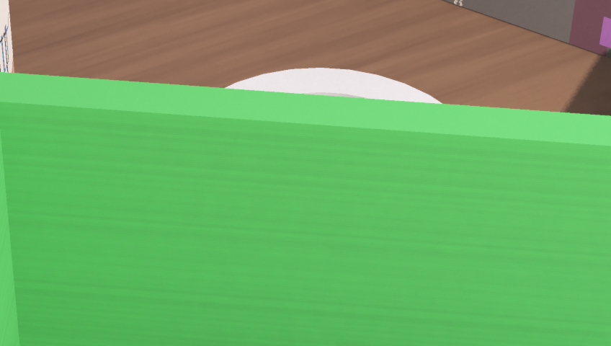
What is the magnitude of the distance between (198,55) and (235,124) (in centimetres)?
19.4

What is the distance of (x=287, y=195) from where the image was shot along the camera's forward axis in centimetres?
51.5

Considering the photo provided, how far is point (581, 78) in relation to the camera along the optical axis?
0.690 meters

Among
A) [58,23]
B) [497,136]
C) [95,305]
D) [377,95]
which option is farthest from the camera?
[58,23]

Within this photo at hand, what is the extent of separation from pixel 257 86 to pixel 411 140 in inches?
6.04

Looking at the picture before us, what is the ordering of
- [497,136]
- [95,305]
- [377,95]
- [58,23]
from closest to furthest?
[497,136] < [95,305] < [377,95] < [58,23]

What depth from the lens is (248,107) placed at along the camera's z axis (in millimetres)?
502

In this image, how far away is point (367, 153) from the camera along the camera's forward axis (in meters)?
0.503

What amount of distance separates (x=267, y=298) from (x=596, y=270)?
7.9 centimetres

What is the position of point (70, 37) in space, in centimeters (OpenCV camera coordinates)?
(-7.2, -4.2, 69.6)

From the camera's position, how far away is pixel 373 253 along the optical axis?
52.6 cm

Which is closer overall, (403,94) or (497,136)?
(497,136)

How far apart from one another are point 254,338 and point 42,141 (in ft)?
0.259

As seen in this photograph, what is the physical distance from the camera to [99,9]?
0.706 metres

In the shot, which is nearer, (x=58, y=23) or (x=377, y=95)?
(x=377, y=95)

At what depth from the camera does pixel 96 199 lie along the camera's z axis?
20.48 inches

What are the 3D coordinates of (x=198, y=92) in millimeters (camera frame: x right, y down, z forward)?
(-24, -18, 505)

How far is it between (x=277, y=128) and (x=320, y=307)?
0.059 m

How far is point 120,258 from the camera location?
534mm

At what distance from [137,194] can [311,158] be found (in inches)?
1.68

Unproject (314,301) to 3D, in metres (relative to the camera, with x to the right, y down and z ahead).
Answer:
(0.002, 0.031, 0.540)

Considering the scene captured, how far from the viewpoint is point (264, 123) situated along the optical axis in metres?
0.499
